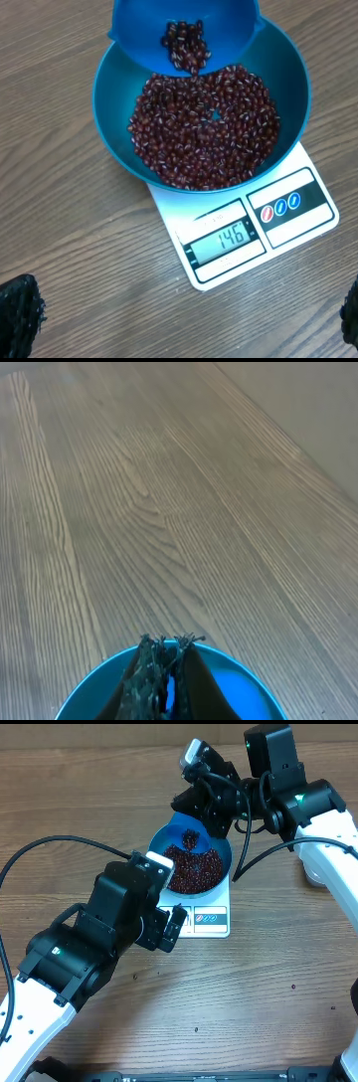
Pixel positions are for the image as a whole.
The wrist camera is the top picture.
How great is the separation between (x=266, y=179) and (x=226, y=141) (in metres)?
0.056

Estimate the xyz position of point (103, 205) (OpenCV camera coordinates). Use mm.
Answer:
(-76, 27, 332)

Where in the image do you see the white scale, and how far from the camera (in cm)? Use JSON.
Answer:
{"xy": [223, 237], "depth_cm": 29.5}

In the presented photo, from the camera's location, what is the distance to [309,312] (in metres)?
0.285

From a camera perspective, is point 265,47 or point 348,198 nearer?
point 265,47

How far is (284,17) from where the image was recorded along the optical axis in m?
0.383

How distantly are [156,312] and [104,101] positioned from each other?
19.2 centimetres

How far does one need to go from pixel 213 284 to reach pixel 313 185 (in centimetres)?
13.2

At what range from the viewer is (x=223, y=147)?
0.285m

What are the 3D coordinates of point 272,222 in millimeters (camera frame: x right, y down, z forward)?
(86, 40, 295)

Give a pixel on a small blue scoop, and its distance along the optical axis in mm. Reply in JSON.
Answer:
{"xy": [183, 25], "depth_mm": 233}

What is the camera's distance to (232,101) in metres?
0.295

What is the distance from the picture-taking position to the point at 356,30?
14.50 inches

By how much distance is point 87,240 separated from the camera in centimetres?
32.3

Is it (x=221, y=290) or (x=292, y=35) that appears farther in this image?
(x=292, y=35)

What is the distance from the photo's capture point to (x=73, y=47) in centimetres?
39.6

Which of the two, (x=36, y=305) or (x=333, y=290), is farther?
(x=333, y=290)

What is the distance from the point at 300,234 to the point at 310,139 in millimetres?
106

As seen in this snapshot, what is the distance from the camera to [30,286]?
0.309 feet

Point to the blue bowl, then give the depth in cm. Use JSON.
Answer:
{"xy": [296, 95], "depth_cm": 25.4}
